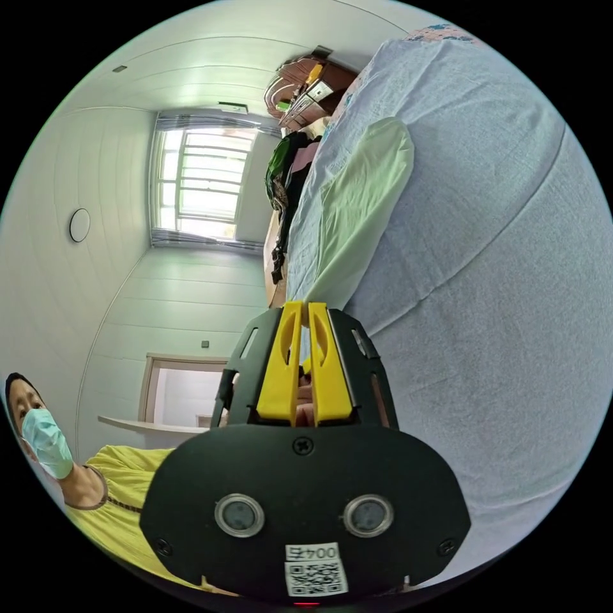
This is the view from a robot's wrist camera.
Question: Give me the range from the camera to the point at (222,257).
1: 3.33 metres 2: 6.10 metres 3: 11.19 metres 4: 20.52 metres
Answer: 1

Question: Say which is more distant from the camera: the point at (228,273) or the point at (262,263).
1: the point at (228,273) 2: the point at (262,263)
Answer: 2

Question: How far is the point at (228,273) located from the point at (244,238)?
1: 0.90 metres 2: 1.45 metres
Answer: 1

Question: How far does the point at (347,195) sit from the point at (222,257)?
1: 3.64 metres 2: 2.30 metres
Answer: 1

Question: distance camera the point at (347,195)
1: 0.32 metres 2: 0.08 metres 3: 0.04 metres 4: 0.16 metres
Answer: 1

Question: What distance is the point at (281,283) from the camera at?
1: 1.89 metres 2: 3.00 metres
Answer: 1

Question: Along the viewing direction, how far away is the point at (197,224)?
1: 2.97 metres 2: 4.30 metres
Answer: 1

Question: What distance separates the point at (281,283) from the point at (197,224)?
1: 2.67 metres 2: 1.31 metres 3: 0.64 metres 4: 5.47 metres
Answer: 1

